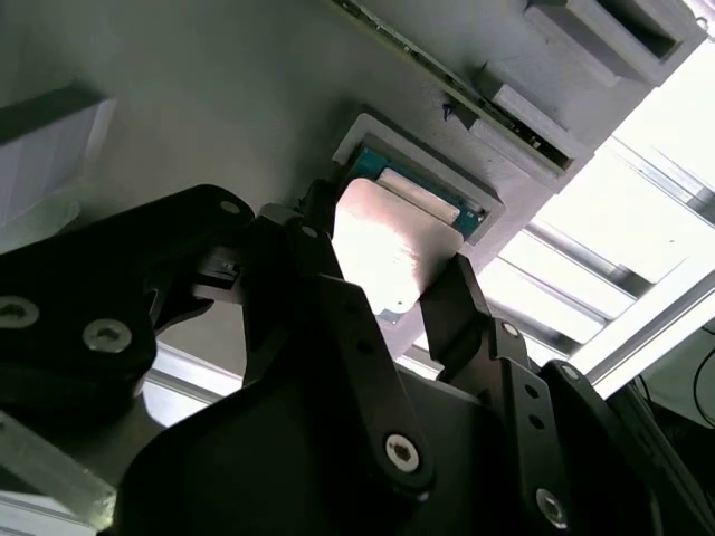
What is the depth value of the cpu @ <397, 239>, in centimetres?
14.2 centimetres, roughly.
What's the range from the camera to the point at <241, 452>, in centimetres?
6.0 centimetres or so.
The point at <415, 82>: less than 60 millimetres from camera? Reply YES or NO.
NO
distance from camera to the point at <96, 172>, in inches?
Its depth is about 6.1 inches.
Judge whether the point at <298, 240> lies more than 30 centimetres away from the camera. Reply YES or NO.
NO
